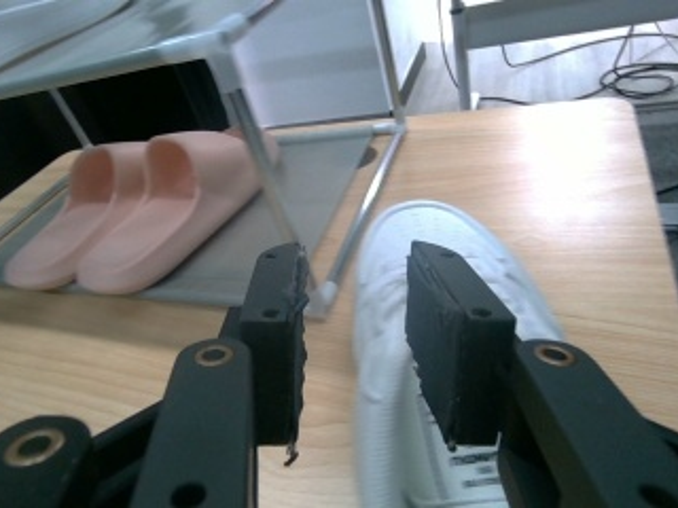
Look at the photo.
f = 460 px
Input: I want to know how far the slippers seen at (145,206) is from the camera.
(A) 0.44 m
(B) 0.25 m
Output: (A) 0.44 m
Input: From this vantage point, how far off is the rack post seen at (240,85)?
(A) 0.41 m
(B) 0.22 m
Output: (B) 0.22 m
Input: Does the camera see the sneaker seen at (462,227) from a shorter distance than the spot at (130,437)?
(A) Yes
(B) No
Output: (B) No
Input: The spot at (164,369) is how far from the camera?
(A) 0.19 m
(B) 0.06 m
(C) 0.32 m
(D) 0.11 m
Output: (C) 0.32 m
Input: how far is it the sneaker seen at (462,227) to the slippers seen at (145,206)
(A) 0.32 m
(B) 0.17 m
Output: (A) 0.32 m
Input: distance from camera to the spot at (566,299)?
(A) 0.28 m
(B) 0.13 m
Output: (A) 0.28 m
